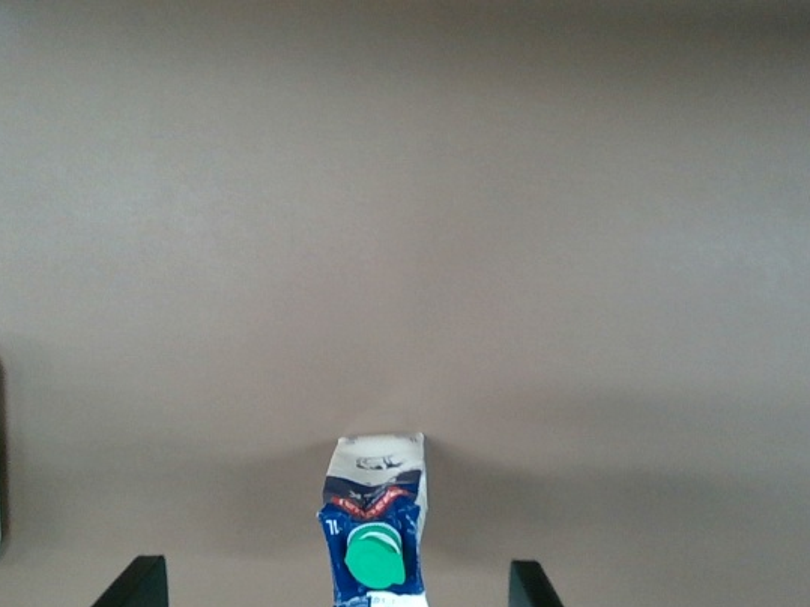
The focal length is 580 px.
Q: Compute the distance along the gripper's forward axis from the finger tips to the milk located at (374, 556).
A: 16 cm
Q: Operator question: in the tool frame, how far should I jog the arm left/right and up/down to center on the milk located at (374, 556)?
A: right by 1 cm / down by 7 cm
